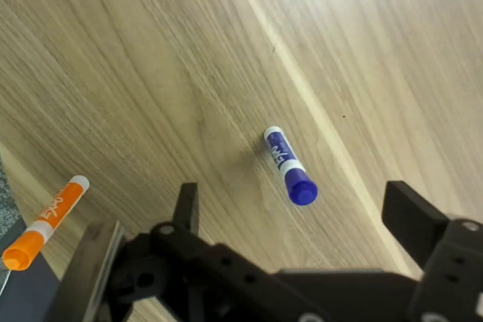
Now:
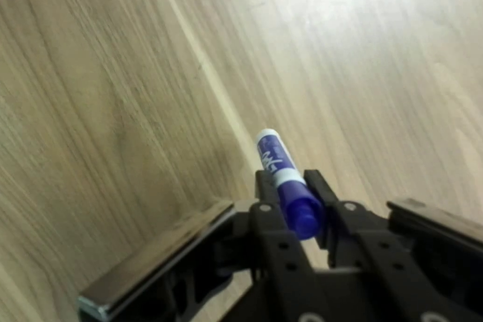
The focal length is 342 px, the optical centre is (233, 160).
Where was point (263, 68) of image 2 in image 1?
[336, 42]
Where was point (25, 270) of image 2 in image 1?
hidden
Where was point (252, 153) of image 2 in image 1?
[326, 127]
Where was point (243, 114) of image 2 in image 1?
[317, 90]
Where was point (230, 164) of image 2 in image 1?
[305, 139]
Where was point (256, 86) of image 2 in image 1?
[330, 61]
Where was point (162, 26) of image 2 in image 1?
[235, 11]
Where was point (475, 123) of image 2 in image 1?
out of view
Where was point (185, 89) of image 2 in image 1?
[260, 71]
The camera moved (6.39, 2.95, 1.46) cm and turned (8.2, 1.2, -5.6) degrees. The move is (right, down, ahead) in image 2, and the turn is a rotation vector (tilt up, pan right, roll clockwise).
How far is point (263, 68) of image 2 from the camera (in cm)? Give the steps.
In image 1: (336, 42)
Lens distortion: small
Without the rotation = (336, 42) rotated by (-8.2, -1.2, 5.6) degrees = (333, 105)
Parallax in x = 333 − 263 = 70 px
Pixels from centre = 333 − 233 = 100 px
Depth = (focal length × move right − pixels from centre × move ahead) / parallax = (342 × 6.39 − 100 × 1.46) / 70 = (2185.38 − 146) / 70 = 2039.38 / 70 = 29.1 cm
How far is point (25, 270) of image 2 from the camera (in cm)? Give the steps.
In image 1: hidden, so can't triangulate
Depth by eye ≈ 33.4 cm
